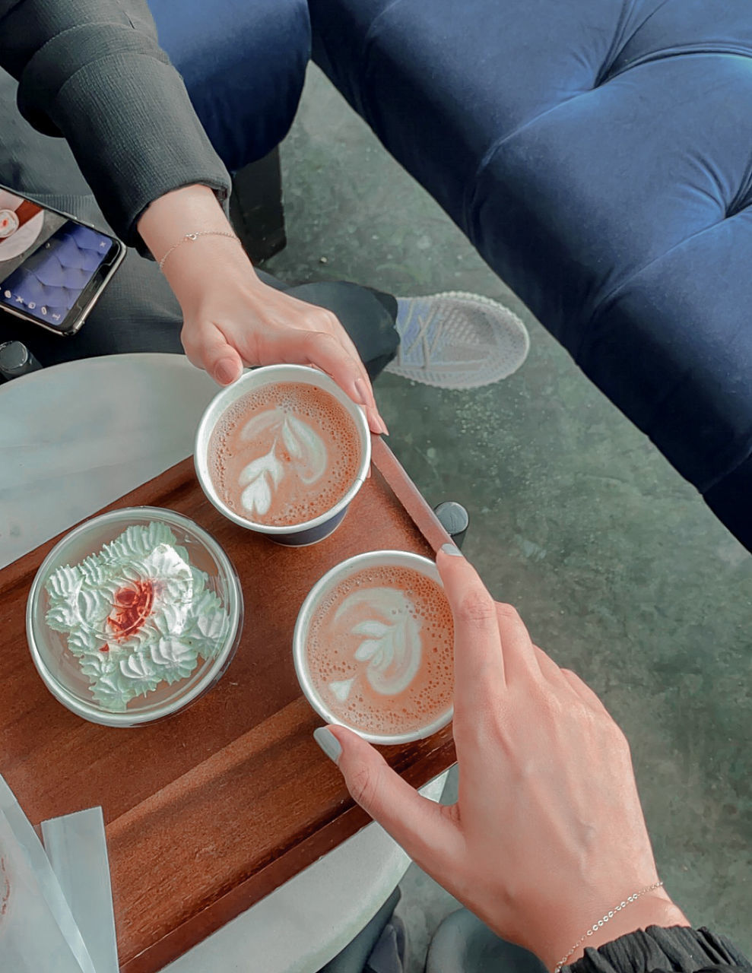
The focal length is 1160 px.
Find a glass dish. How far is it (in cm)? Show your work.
Location: (133, 616)
Edges: (61, 702), (205, 532)
Size in pixels = sqrt((205 - 61)^2 + (702 - 532)^2) = 223 px
True size: about 11.0 cm
Depth = focal length * true size / size in pixels = 1160 * 11.0 / 223 = 57.2 cm
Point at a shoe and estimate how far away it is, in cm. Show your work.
Location: (457, 340)
Edges: (400, 339), (529, 343)
Size in pixels = sqrt((529 - 400)^2 + (343 - 339)^2) = 129 px
True size: about 12.0 cm
Depth = focal length * true size / size in pixels = 1160 * 12.0 / 129 = 107.9 cm
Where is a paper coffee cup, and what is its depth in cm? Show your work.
Location: (310, 615)
Edges: (353, 559), (376, 742)
Size in pixels = sqrt((376 - 353)^2 + (742 - 559)^2) = 184 px
True size: about 9.0 cm
Depth = focal length * true size / size in pixels = 1160 * 9.0 / 184 = 56.7 cm
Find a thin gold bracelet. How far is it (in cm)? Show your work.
Location: (195, 237)
Edges: (157, 264), (236, 233)
Size in pixels = sqrt((236 - 157)^2 + (264 - 233)^2) = 85 px
True size: about 5.0 cm
Depth = focal length * true size / size in pixels = 1160 * 5.0 / 85 = 68.2 cm
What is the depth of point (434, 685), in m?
0.56
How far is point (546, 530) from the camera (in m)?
1.02
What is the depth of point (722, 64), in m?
0.85
